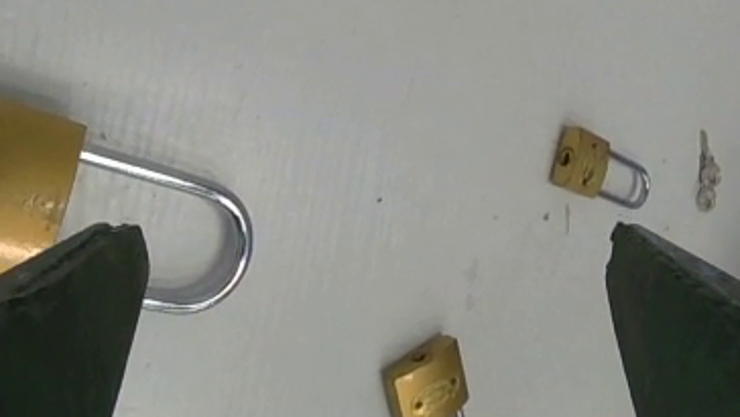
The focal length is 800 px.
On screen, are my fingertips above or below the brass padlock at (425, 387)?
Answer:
In the 2D image, the fingertips are above the brass padlock at (425, 387).
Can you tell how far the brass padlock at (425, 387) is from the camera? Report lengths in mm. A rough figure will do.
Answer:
In camera coordinates, the brass padlock at (425, 387) has a depth of 330 millimeters.
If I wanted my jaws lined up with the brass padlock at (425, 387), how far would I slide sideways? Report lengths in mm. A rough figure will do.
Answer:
The left/right displacement of the brass padlock at (425, 387) relative to the tool tip is 22 millimeters right.
